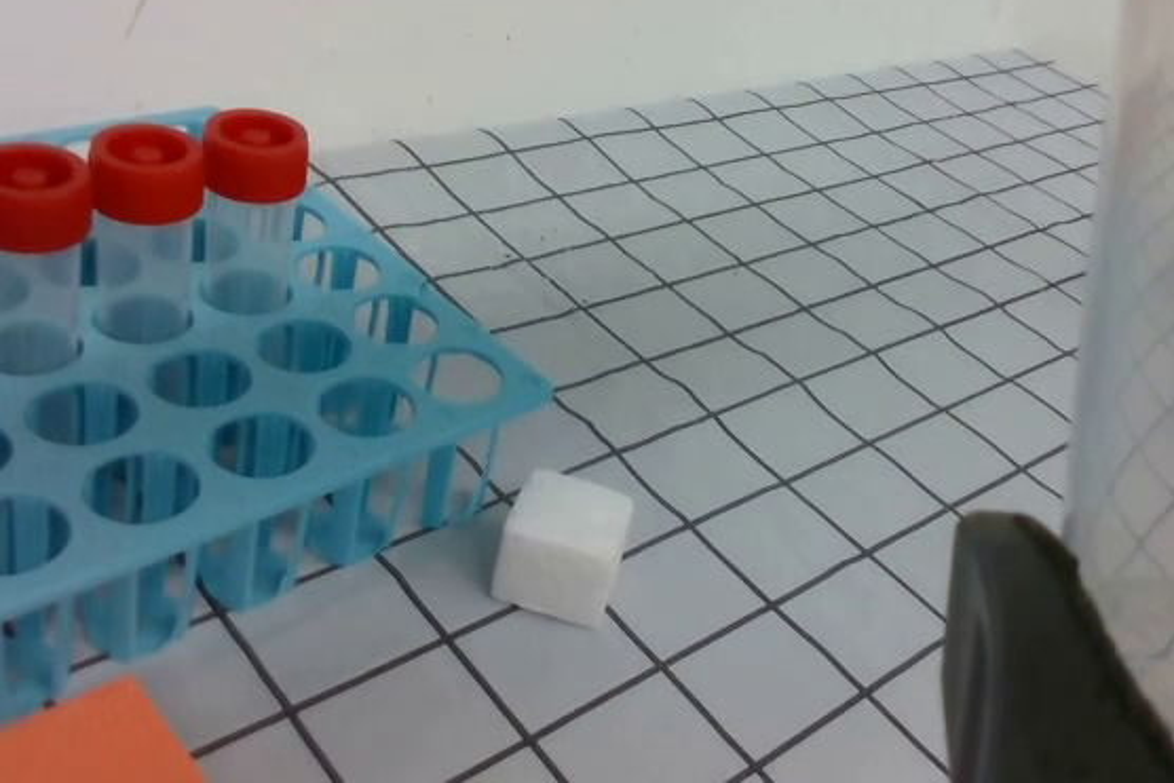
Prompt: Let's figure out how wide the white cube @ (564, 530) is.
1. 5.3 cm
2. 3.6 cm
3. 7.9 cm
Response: 2

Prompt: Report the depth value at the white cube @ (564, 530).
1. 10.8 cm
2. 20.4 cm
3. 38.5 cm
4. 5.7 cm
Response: 3

